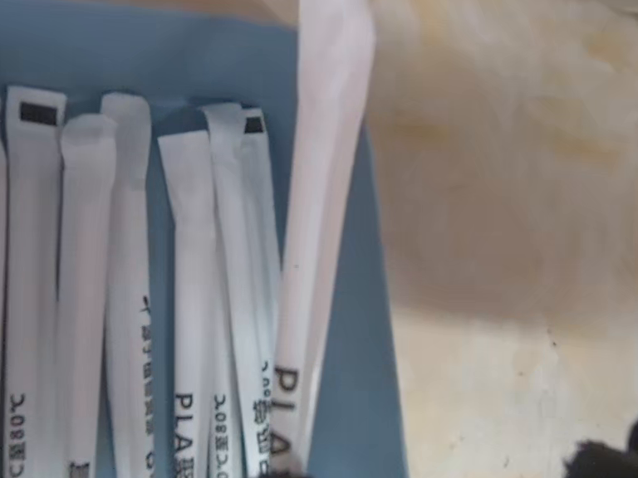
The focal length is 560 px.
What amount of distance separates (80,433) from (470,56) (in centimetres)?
19.3

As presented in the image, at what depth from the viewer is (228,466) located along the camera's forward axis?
164 mm

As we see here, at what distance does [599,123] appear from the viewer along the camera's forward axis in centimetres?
27.6

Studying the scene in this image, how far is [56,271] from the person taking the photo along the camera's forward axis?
0.145 meters

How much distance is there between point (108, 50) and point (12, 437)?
9.2cm

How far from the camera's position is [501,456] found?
227 millimetres

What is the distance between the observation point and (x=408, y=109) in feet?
0.701

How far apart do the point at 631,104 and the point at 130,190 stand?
25.4 centimetres

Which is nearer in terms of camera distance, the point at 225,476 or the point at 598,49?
the point at 225,476

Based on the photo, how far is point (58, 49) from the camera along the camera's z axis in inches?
5.00

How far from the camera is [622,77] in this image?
28.9 cm

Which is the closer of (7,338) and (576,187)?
(7,338)

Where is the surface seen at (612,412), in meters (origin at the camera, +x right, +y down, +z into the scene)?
(0.127, 0.070, 0.265)

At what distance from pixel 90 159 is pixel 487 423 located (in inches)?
6.68

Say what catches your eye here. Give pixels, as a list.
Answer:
- held straw [330, 183]

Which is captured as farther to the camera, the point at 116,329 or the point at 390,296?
the point at 390,296

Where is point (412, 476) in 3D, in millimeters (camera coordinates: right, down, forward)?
(31, 76, 204)

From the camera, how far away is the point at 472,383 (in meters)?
0.222
